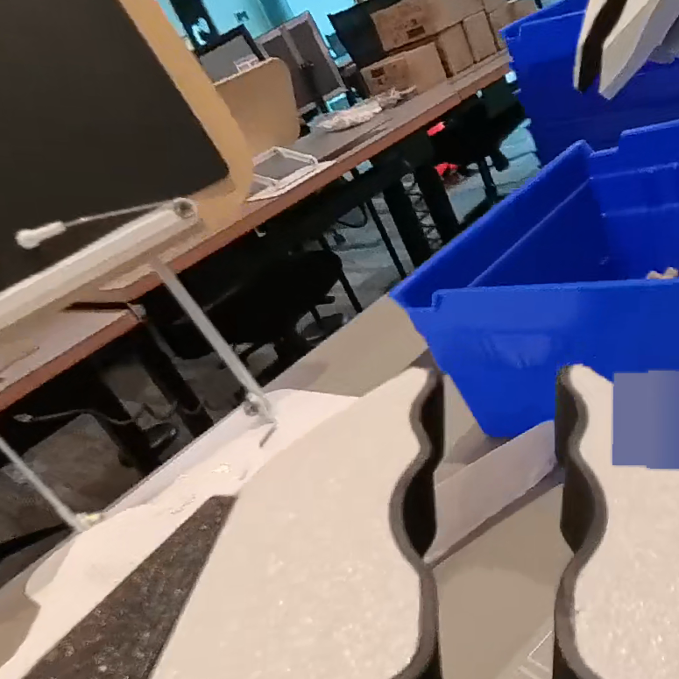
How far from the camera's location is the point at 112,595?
0.08 metres

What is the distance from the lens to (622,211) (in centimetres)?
47.3

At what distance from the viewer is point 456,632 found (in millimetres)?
283

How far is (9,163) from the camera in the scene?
1.602ft

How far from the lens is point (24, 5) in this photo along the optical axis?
508mm

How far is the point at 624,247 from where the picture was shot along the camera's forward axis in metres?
0.48
